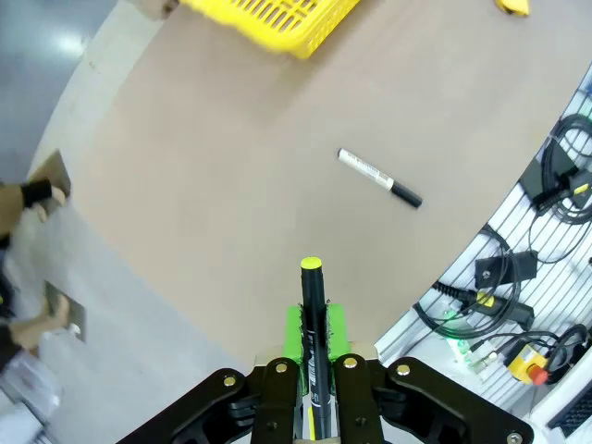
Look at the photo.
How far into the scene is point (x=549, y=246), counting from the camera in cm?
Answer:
57 centimeters
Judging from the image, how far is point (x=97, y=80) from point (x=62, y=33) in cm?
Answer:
54 centimeters
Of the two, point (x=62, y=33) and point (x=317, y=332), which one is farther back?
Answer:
point (x=62, y=33)
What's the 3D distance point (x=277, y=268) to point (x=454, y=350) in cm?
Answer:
40 centimeters
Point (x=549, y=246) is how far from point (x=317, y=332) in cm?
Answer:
69 centimeters
